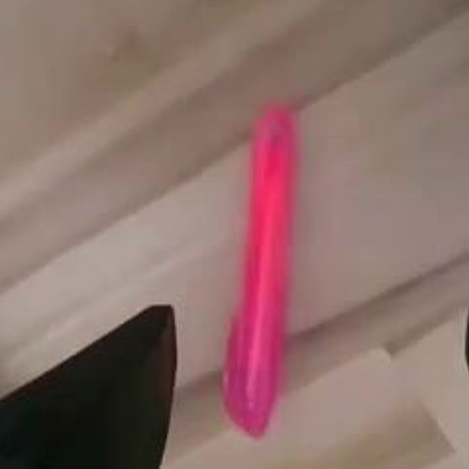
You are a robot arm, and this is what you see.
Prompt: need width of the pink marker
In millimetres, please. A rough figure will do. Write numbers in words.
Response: thirteen millimetres

